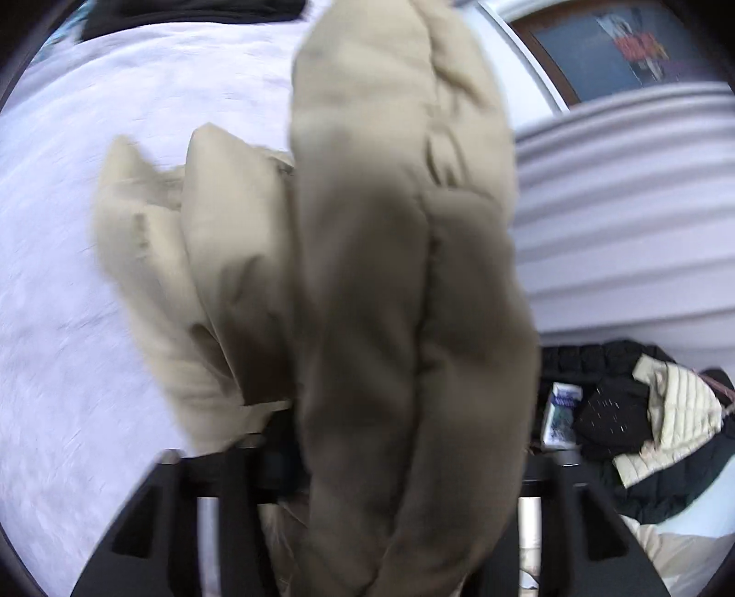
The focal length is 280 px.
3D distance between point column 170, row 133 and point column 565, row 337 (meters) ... 1.29
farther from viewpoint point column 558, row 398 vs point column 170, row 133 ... point column 558, row 398
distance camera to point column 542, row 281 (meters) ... 0.96
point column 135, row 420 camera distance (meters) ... 0.21
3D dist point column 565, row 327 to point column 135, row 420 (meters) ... 1.25
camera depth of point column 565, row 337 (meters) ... 0.93
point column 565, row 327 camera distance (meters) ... 0.92
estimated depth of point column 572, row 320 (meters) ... 0.90
